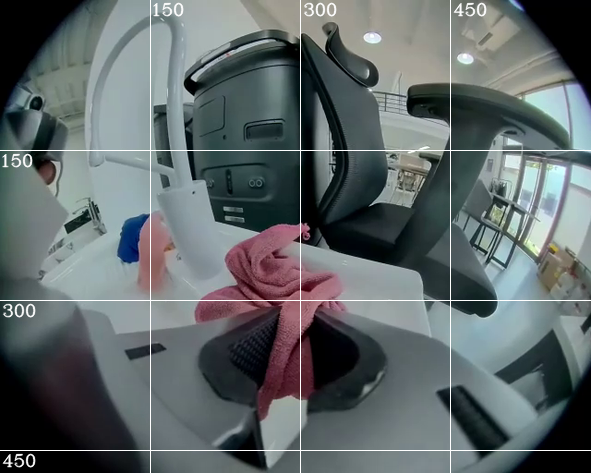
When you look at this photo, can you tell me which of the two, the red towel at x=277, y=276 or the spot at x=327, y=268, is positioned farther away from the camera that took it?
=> spot at x=327, y=268
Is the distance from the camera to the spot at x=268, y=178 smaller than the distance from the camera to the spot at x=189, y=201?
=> No.
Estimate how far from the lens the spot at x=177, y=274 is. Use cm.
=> 16.2
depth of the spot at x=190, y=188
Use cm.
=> 11.2
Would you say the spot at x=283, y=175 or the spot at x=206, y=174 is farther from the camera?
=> spot at x=206, y=174
